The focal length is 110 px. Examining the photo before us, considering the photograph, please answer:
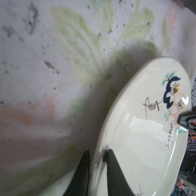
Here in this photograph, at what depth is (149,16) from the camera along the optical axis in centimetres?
11.8

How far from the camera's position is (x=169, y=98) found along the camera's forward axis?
0.153 meters

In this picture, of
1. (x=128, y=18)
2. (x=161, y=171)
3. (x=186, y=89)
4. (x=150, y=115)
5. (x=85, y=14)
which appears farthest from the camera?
(x=161, y=171)

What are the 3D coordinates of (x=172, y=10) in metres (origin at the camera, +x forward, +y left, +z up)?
(0.153, -0.107, 0.117)

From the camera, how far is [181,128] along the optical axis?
7.58 inches

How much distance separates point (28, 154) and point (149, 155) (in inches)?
5.99

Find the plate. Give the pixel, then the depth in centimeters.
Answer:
(141, 129), 13.2 centimeters

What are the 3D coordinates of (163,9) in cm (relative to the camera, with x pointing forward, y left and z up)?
(13.4, -8.2, 10.4)

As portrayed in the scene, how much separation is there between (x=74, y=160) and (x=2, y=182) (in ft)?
0.155

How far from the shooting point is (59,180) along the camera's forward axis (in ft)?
0.296

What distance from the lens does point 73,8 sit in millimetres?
63

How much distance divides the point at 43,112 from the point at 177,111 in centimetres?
19.0

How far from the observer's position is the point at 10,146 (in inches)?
2.37

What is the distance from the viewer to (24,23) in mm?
50

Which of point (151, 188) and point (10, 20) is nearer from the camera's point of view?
point (10, 20)

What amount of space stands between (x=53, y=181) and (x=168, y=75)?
154 mm

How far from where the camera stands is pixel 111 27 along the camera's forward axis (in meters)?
0.086

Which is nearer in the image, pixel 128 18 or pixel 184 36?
pixel 128 18
